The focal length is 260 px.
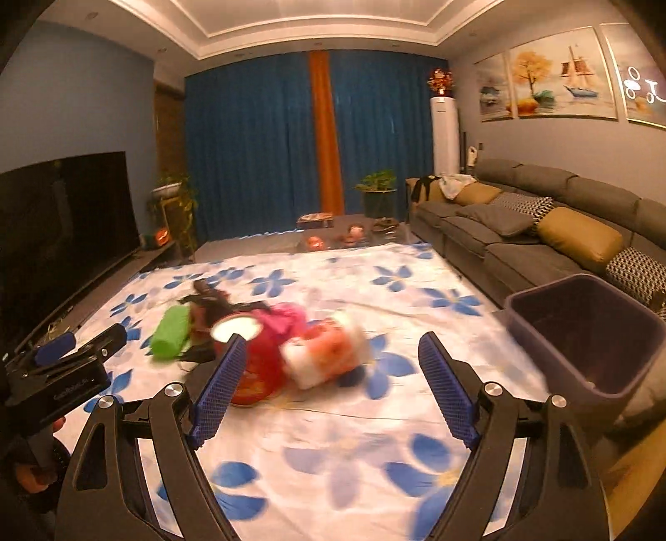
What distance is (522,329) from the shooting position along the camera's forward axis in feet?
0.774

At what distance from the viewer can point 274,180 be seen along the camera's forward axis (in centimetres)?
295.3

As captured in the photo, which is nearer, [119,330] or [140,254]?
[119,330]

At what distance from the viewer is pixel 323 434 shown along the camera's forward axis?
7.79 inches

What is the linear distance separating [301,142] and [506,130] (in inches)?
92.00

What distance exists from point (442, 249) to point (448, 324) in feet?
6.129

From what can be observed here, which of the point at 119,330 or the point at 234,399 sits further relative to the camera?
the point at 234,399

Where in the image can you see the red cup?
[250, 362]

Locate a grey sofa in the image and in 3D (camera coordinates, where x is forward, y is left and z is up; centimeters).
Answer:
(526, 262), at (104.8, -100.7, 5.3)

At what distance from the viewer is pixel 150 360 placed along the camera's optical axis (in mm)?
285

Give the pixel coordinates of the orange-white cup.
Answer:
[329,354]

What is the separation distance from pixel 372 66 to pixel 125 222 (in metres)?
3.179

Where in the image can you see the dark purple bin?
[591, 329]

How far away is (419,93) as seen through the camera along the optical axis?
8.488 ft

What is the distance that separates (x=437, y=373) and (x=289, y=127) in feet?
10.574

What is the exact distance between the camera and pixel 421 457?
0.535 ft

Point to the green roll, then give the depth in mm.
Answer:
[171,331], 306 mm

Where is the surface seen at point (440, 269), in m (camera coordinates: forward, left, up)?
(0.484, -0.218, 0.006)

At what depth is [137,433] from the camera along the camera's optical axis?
0.175 ft

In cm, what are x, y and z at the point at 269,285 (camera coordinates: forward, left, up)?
(48.0, 11.7, -2.4)

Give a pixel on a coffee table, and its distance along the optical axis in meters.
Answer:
(354, 233), 1.321 meters

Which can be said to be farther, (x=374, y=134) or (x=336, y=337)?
(x=374, y=134)

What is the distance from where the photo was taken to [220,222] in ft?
10.119
